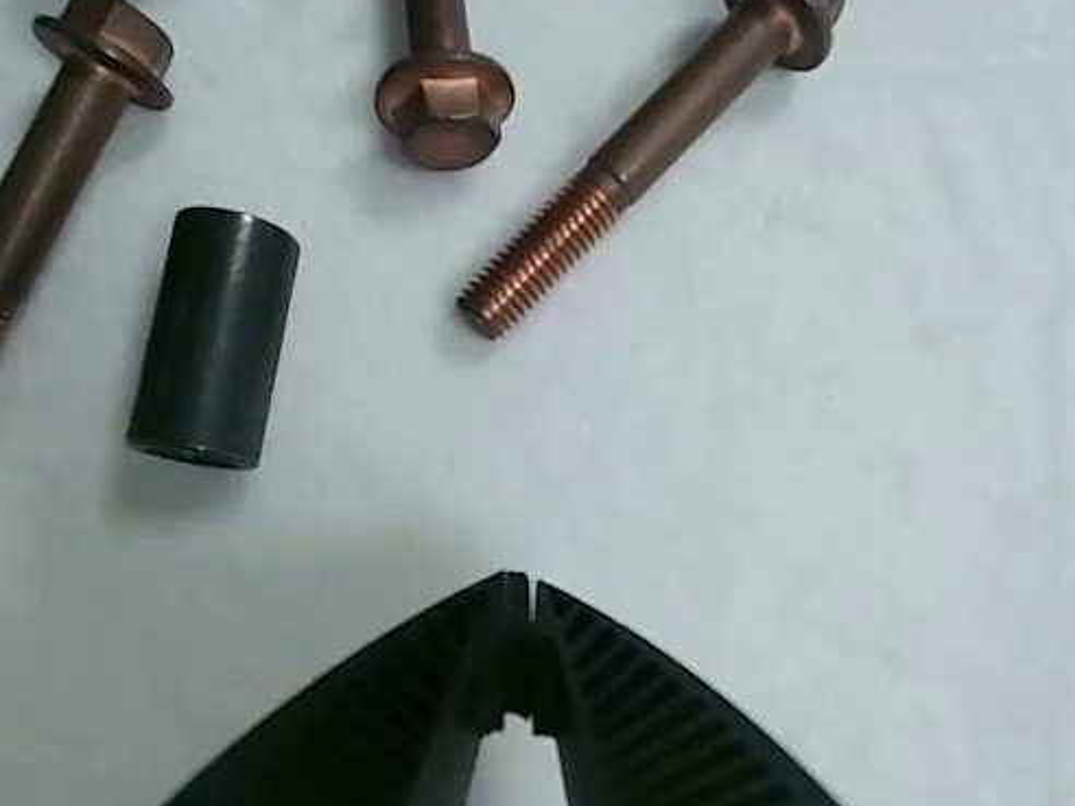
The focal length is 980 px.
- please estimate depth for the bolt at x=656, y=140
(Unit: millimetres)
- 142 mm
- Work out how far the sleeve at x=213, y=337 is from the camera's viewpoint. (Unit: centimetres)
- 13.2 cm
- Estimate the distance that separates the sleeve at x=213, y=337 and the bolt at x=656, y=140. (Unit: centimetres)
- 6.8 cm
